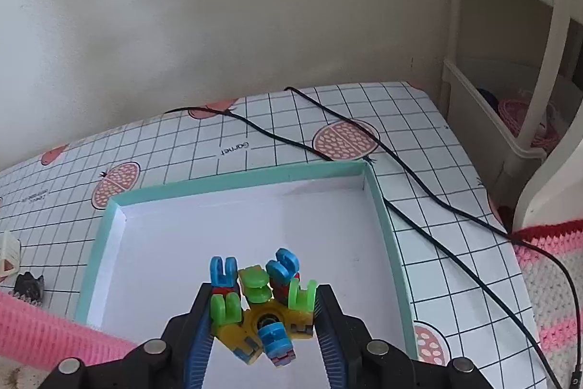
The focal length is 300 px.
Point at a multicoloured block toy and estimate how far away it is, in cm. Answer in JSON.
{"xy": [279, 314], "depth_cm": 10.1}
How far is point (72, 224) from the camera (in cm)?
28.7
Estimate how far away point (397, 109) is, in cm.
29.5
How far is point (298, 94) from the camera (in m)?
0.338
